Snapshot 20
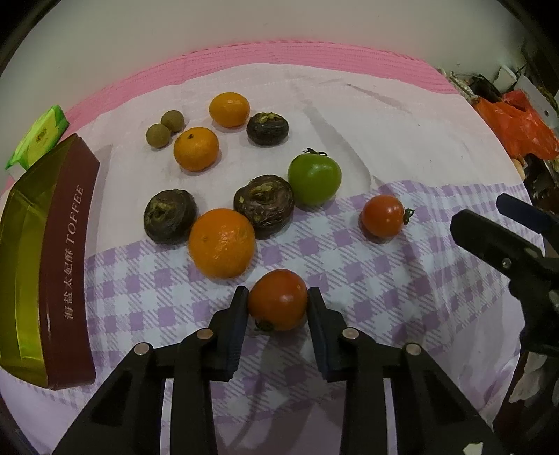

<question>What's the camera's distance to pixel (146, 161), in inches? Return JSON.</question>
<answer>{"result_in": 6.5}</answer>
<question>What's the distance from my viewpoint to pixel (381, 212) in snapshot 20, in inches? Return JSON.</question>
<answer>{"result_in": 5.1}</answer>
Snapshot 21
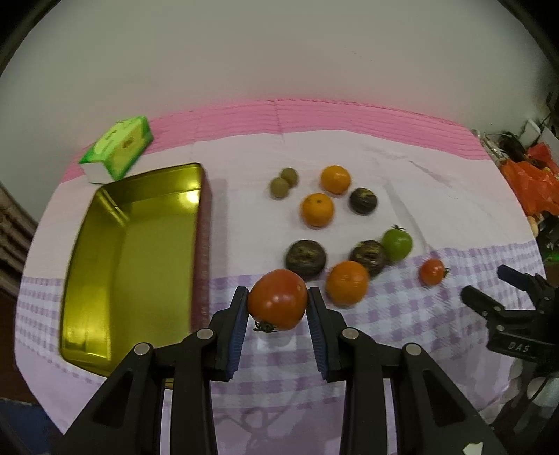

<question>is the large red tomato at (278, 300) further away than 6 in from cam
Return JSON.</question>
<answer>{"result": false}</answer>
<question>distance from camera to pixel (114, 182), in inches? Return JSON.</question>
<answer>{"result_in": 8.5}</answer>
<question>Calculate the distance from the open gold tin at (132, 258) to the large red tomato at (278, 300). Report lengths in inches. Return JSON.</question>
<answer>{"result_in": 8.3}</answer>
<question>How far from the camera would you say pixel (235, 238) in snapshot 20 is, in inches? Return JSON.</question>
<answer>{"result_in": 4.3}</answer>
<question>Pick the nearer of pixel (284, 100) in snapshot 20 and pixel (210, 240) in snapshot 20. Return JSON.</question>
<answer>{"result": "pixel (210, 240) in snapshot 20"}</answer>
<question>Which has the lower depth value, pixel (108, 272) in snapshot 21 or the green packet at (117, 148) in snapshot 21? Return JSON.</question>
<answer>{"result": "pixel (108, 272) in snapshot 21"}</answer>
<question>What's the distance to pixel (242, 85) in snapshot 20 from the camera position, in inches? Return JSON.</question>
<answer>{"result_in": 8.4}</answer>
